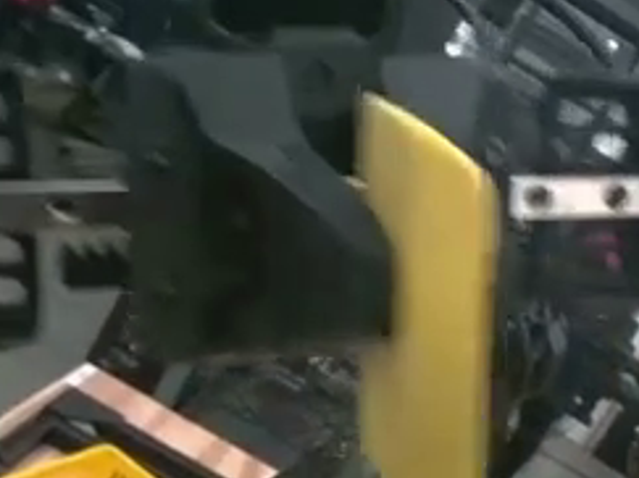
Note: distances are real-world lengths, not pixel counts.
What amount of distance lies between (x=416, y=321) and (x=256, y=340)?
4.4cm

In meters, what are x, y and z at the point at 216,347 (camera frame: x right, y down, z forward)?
(-0.019, 0.021, 0.164)

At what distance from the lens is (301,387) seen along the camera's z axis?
10.639 feet

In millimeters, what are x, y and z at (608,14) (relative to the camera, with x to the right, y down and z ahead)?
(1545, -1195, 4484)

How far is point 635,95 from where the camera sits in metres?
0.200

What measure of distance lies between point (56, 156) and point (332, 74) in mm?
63

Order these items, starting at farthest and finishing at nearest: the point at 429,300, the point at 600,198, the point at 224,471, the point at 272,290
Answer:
the point at 224,471 > the point at 600,198 > the point at 272,290 > the point at 429,300

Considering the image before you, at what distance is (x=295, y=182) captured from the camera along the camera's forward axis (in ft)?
0.447

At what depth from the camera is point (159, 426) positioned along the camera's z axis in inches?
35.62

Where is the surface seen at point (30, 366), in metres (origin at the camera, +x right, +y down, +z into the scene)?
(-0.974, 0.442, 3.025)

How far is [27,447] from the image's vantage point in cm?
73.3

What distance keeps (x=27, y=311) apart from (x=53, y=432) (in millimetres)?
635

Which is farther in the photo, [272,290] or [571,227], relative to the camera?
[571,227]

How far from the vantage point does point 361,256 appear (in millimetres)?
117

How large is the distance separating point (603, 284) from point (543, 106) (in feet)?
0.158

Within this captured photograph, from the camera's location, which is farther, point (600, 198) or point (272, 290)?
point (600, 198)

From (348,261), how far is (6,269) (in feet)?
0.331

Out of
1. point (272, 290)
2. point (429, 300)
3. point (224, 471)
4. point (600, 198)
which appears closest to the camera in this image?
point (429, 300)

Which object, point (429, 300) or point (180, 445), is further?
point (180, 445)

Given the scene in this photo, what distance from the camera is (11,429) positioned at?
73.6cm

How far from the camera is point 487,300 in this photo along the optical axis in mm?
106

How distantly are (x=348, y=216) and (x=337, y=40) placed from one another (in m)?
0.096

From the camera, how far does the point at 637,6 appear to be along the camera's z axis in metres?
4.459
